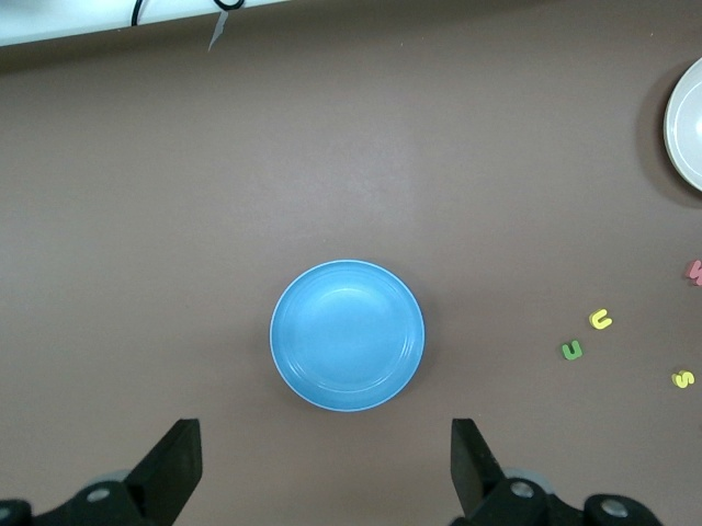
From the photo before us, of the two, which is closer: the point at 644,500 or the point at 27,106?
the point at 27,106

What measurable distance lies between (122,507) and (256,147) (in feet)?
1.66

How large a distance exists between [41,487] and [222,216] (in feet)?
1.45

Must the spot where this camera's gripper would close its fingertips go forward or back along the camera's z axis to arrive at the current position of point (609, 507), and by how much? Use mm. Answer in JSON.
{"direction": "back", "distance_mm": 69}

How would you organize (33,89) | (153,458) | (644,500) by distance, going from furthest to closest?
1. (644,500)
2. (33,89)
3. (153,458)

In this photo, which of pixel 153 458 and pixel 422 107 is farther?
pixel 422 107

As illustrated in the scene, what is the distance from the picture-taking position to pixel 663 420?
22.96 inches

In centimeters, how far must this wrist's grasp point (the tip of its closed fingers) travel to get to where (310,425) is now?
44.0

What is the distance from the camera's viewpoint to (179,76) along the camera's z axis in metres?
0.55

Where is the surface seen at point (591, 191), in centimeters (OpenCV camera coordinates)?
(31.7, -10.2, 56.3)

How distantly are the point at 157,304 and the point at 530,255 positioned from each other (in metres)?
0.50

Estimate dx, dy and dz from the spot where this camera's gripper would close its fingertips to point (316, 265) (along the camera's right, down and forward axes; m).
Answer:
(-0.040, -0.065, 0.399)

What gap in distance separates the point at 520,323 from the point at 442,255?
141 mm

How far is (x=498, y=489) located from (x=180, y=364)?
538 millimetres

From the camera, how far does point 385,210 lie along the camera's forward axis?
0.56 metres

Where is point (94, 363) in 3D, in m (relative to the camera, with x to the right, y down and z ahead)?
(-0.347, 0.128, 0.564)

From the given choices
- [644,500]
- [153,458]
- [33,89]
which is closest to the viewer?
[153,458]

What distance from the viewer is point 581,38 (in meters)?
0.55

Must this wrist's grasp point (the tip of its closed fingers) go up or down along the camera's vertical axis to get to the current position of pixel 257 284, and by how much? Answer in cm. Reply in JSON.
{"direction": "up", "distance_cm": 4.0}

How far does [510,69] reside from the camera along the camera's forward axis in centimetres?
55.2

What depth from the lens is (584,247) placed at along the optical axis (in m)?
0.57

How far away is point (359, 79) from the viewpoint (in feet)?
1.80

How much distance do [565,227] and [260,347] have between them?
43.8 centimetres

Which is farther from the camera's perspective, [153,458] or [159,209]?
[159,209]

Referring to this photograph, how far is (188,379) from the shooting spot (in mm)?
568

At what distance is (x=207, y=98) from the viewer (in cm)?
54.7

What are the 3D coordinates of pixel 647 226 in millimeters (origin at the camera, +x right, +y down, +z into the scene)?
(395, -56, 567)
